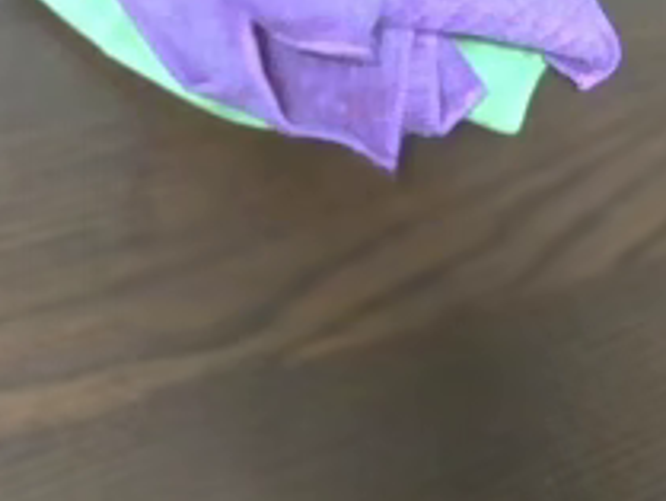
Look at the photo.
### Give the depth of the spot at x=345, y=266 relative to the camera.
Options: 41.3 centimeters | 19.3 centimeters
41.3 centimeters

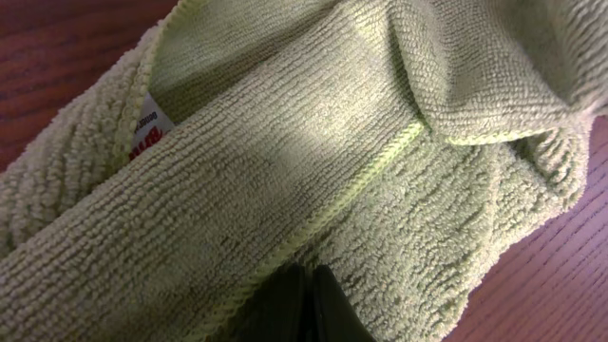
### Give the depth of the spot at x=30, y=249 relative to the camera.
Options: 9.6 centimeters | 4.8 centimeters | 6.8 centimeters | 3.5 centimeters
6.8 centimeters

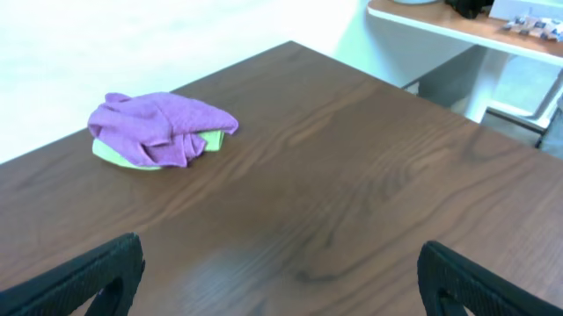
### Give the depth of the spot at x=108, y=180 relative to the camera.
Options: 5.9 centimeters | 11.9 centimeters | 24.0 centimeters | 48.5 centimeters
48.5 centimeters

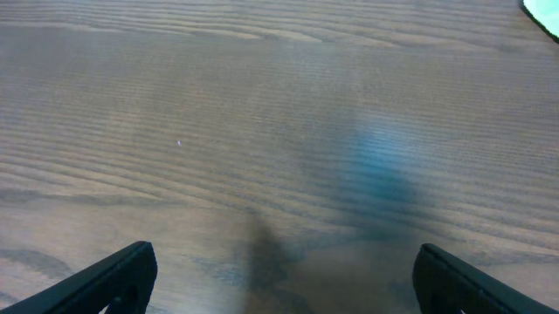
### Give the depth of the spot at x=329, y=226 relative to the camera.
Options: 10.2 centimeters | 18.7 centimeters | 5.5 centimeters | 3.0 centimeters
18.7 centimeters

